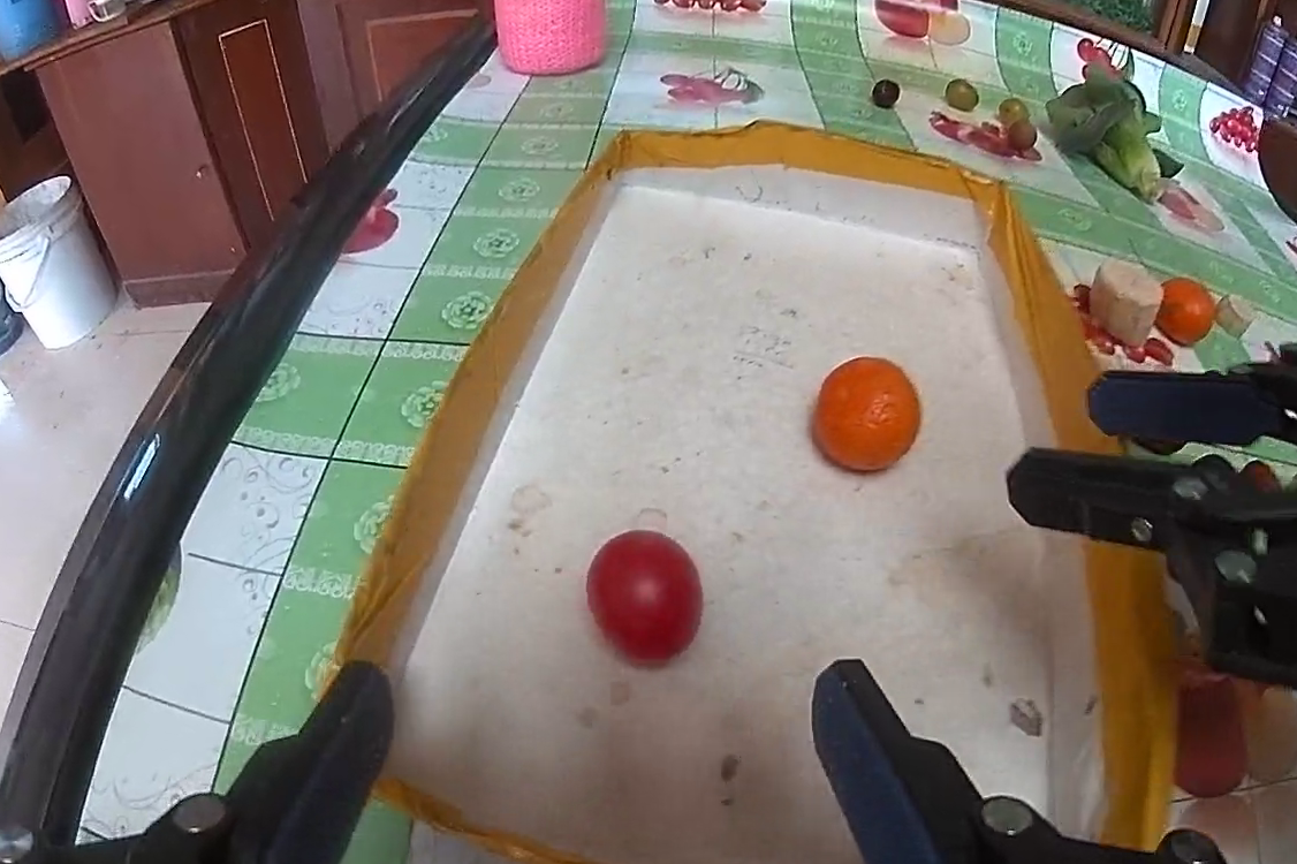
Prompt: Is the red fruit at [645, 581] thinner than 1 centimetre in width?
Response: No.

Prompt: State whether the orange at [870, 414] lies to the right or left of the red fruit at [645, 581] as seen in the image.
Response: Right.

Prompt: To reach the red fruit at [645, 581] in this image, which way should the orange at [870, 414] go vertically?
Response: Down.

